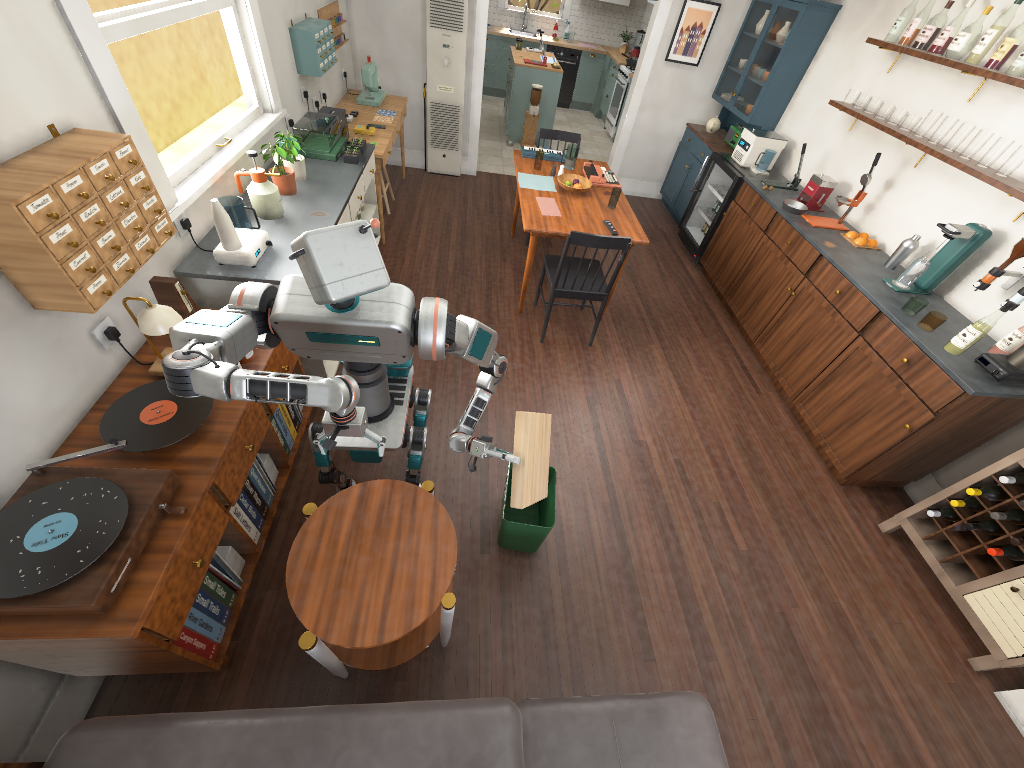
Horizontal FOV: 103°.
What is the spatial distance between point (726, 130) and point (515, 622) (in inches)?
209.45

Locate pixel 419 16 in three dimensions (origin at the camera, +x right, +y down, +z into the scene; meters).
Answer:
(-0.867, -3.443, 3.826)

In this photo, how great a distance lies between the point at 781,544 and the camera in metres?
2.193

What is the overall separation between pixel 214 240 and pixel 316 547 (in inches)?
60.04

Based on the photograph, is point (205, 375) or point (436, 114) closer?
point (205, 375)

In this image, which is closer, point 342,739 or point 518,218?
point 342,739

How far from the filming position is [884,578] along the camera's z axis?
2146mm

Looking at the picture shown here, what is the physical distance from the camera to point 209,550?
4.185ft

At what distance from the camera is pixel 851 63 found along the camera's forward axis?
3.107m

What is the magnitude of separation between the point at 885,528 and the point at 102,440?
361.7 cm

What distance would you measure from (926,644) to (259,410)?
3175mm

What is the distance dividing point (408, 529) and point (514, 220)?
326.0cm

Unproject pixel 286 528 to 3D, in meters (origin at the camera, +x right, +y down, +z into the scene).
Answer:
(-1.043, 0.668, 1.889)

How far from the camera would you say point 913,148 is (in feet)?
8.660

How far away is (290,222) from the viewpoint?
6.787 feet

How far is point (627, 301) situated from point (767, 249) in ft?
3.595

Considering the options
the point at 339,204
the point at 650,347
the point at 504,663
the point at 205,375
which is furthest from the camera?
the point at 650,347

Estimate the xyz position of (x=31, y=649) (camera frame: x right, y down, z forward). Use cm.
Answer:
(-123.2, 68.1, 104.7)

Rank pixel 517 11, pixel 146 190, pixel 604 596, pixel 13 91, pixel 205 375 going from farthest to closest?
pixel 517 11
pixel 604 596
pixel 146 190
pixel 13 91
pixel 205 375

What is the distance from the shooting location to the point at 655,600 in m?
1.907

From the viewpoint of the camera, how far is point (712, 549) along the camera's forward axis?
6.949ft

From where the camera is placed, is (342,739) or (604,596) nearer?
(342,739)

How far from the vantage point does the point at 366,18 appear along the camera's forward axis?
3.818 m
